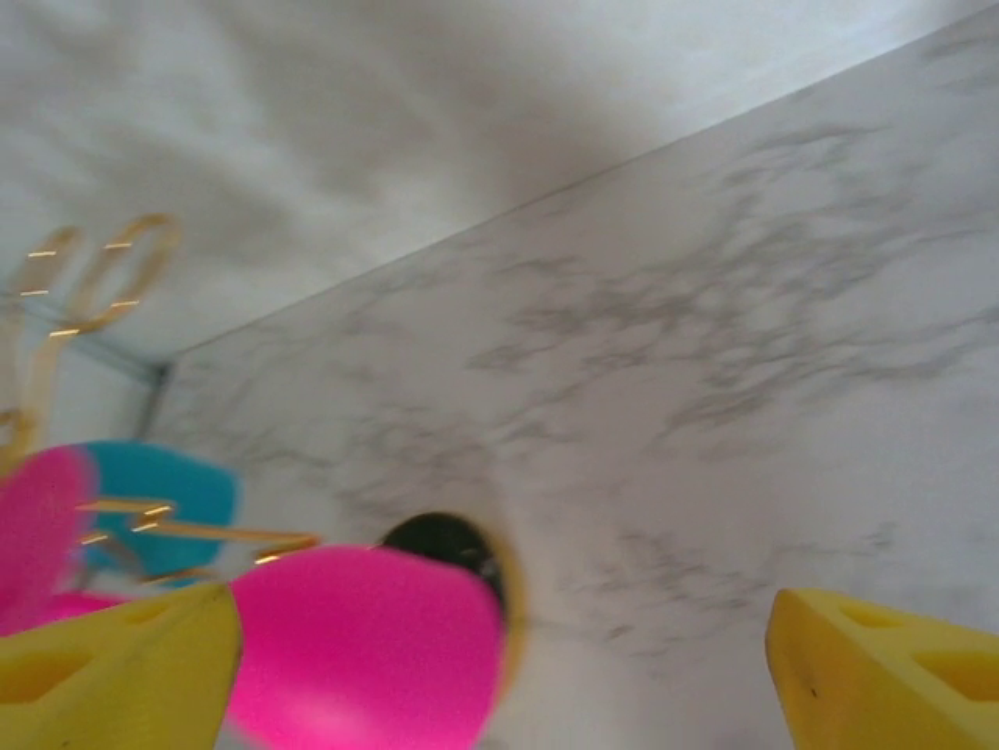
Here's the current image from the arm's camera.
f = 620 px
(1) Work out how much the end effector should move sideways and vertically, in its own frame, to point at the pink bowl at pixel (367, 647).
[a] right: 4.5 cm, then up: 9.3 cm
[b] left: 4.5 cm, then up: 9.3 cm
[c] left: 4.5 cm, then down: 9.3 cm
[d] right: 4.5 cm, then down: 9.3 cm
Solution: [c] left: 4.5 cm, then down: 9.3 cm
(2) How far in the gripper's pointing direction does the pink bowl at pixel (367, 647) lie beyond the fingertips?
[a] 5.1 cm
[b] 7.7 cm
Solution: [b] 7.7 cm
